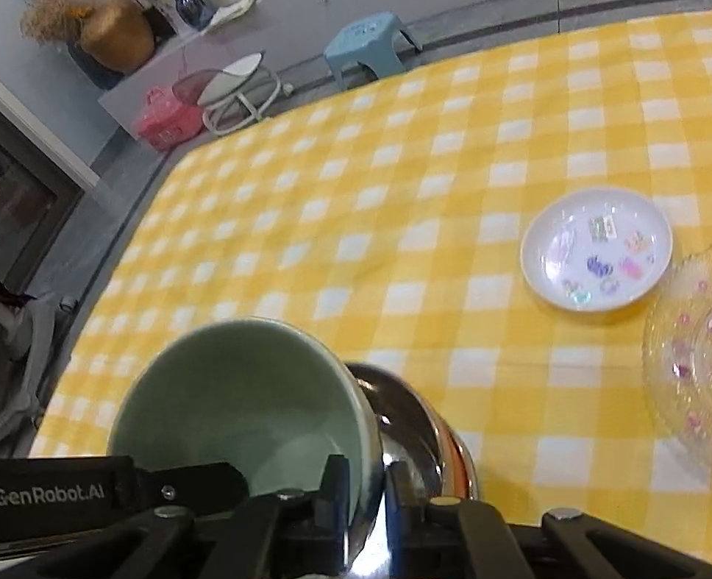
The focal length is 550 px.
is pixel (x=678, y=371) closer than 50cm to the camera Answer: yes
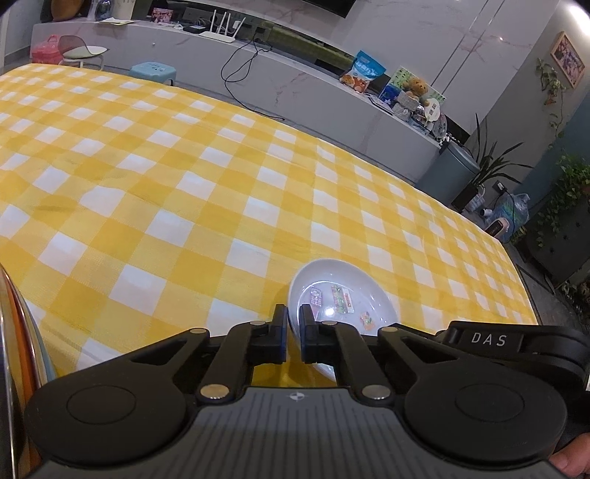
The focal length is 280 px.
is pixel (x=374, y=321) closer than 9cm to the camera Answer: no
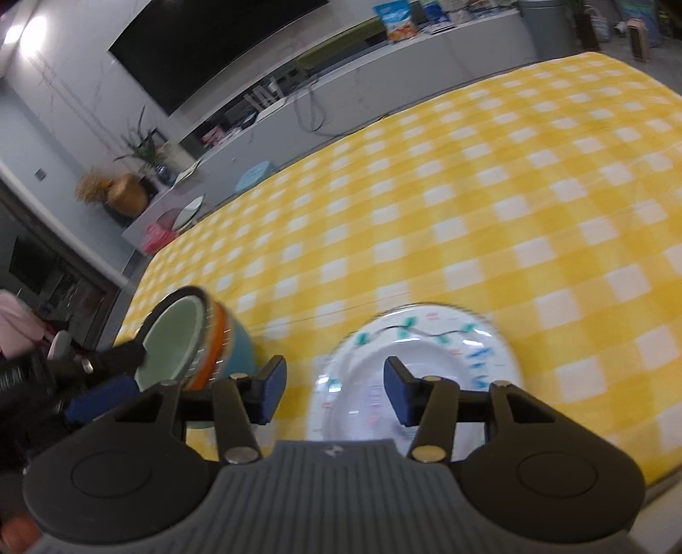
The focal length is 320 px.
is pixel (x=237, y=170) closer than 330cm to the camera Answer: yes
